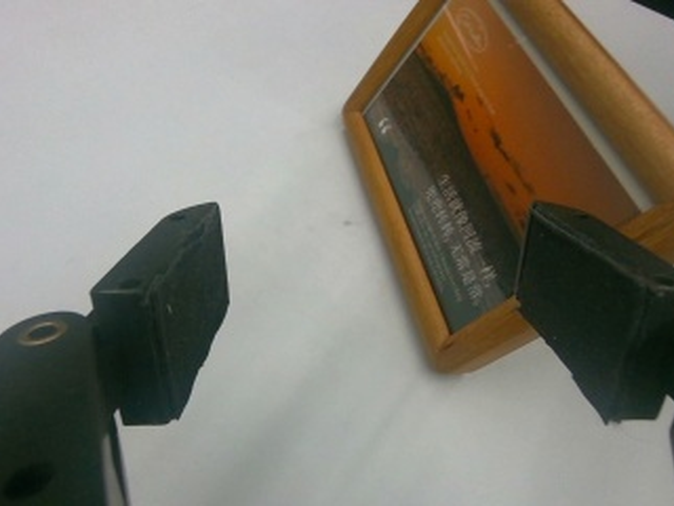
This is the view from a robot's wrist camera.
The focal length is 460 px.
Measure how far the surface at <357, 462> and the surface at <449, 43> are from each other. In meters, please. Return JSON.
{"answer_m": 0.19}
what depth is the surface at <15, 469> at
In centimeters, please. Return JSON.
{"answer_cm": 5}
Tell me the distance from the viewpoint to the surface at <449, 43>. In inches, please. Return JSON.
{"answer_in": 8}
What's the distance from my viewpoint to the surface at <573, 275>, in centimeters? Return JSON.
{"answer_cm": 9}
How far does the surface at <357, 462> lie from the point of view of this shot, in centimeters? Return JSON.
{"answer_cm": 18}
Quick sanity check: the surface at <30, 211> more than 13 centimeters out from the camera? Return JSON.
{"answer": true}
